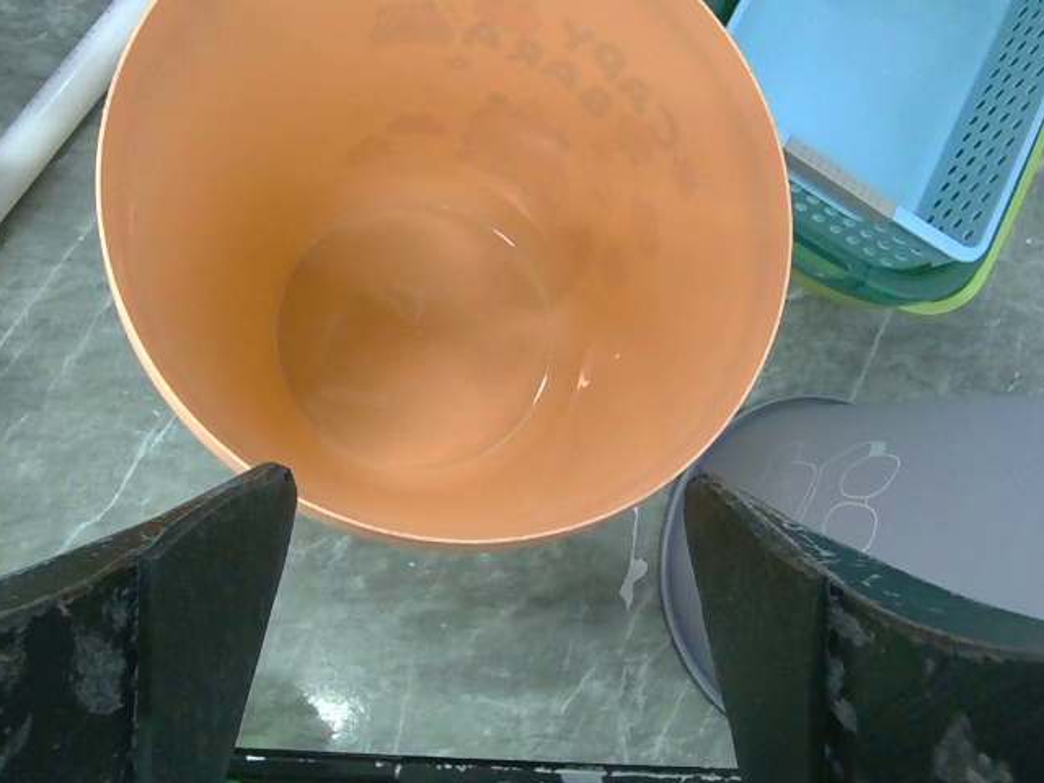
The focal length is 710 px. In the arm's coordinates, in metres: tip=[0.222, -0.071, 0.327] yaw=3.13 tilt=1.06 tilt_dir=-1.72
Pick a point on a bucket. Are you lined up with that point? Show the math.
Bucket: at (447, 203)
Where the gripper would land if lowered straight down: (382, 496)
Error right in the picture ≈ 0.033 m
Error up in the picture ≈ 0.196 m
Picture right, in the arm's axes = (cos(yaw), sin(yaw)) = (cos(3.13), sin(3.13)) = (-1.000, 0.012)
Picture up, in the arm's axes = (-sin(yaw), cos(yaw)) = (-0.012, -1.000)
Move = error right * picture right + error up * picture up = 0.033 * (-1.000, 0.012) + 0.196 * (-0.012, -1.000) = (-0.035, -0.196) m
Goal = tip + move = (0.222, -0.071) + (-0.035, -0.196) = (0.187, -0.267) m
Length of the move = sqrt((-0.035)^2 + (-0.196)^2) = 0.199 m
Lined up (within 0.02 m)? 0.199 >= 0.02, so no
